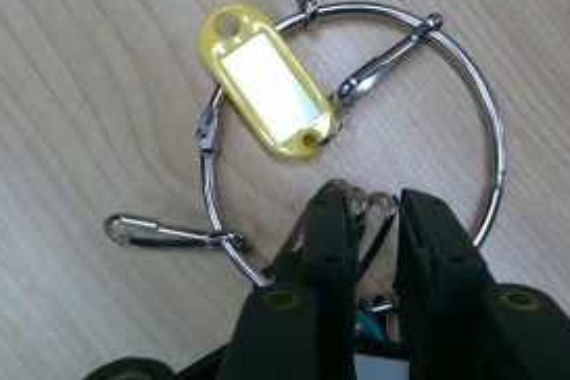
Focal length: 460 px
**For the yellow tag, is its width over 0.01 m?
A) Yes
B) No**
A)

**longest dimension the yellow tag
A) 0.140 m
B) 0.084 m
C) 0.236 m
D) 0.050 m**
D)

**i need the depth for the yellow tag
A) 0.126 m
B) 0.261 m
C) 0.060 m**
A)

